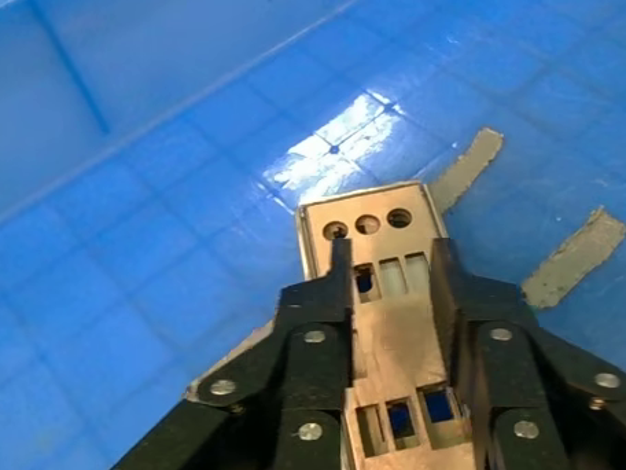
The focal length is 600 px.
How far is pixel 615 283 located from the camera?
17.8 cm

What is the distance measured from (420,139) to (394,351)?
90 millimetres

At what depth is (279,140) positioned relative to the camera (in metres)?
0.226

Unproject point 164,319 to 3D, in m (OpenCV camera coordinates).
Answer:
(-0.046, 0.026, 0.188)

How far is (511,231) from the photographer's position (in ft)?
0.633

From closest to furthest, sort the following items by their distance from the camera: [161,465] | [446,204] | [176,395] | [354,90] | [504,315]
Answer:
[161,465] < [504,315] < [176,395] < [446,204] < [354,90]

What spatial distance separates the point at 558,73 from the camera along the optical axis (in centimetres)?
23.3

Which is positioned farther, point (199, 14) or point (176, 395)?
point (199, 14)

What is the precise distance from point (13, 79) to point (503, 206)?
16.2 cm

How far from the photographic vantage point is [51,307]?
0.195 metres

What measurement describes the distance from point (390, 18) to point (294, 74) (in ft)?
0.174

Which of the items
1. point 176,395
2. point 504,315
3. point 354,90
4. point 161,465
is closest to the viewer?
point 161,465

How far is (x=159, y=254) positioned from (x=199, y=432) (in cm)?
11.5

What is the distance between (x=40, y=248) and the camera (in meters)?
0.209

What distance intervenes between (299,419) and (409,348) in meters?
0.075

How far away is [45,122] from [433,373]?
151 mm

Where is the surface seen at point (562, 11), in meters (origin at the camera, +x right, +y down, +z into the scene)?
(0.109, -0.097, 0.255)

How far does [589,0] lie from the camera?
25.7 cm

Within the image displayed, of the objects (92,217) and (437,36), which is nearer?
(92,217)

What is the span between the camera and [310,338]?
118 mm

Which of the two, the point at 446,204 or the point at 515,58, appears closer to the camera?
the point at 446,204

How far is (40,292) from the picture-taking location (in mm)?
199

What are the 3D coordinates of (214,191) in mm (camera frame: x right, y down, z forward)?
(-34, -15, 215)
